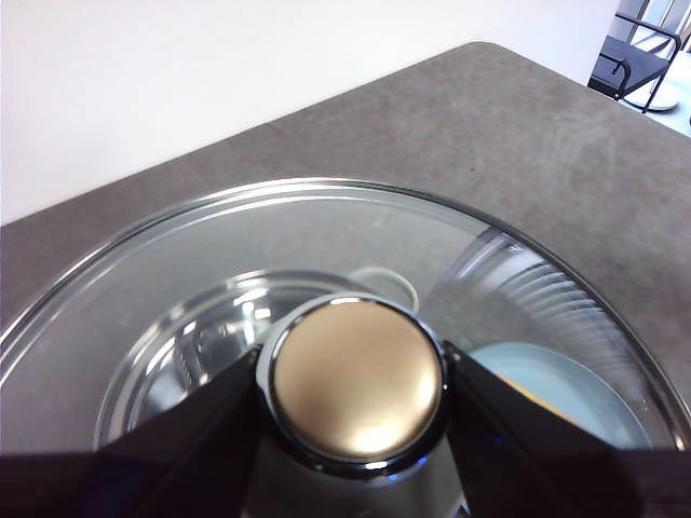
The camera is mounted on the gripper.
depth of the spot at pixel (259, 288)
205 mm
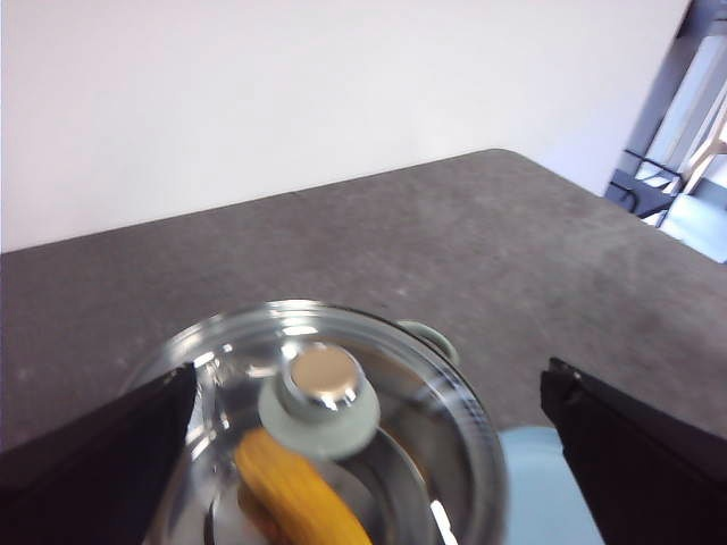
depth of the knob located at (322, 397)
285 mm
